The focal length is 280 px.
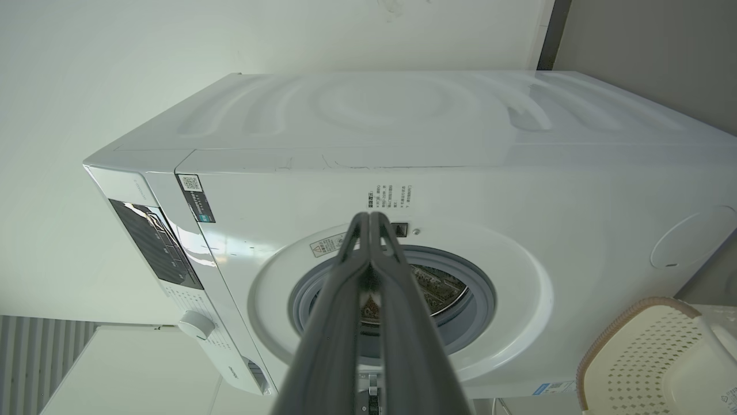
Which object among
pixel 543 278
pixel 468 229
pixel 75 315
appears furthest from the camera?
pixel 75 315

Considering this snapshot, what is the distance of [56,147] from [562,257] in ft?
4.872

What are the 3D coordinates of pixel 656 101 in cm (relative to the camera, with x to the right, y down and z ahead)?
(52.3, -18.5, 48.1)

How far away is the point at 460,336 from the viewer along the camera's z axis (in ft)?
1.705

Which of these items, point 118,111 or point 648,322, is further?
point 118,111

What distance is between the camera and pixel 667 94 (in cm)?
46.1

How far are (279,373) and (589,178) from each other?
1.983 ft

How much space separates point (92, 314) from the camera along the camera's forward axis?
1394mm

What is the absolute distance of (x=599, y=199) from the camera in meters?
0.315

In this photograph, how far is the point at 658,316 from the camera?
1.219 feet

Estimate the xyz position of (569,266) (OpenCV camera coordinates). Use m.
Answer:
(0.276, 0.086, 0.377)

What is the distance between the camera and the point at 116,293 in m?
1.311

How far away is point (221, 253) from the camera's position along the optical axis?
36.3 cm

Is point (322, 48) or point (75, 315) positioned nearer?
point (322, 48)

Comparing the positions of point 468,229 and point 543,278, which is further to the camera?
point 543,278

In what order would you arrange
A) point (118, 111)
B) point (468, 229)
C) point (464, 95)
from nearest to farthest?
point (468, 229), point (464, 95), point (118, 111)

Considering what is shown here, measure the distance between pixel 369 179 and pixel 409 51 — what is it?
627 mm

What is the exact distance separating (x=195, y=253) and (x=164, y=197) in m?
0.091

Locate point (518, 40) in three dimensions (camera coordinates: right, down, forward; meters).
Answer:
(0.410, -0.442, 0.745)

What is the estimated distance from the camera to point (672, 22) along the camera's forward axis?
1.435 feet

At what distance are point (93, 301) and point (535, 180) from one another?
1.943 meters

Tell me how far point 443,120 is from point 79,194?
4.449ft

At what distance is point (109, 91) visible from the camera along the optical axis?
0.830 m
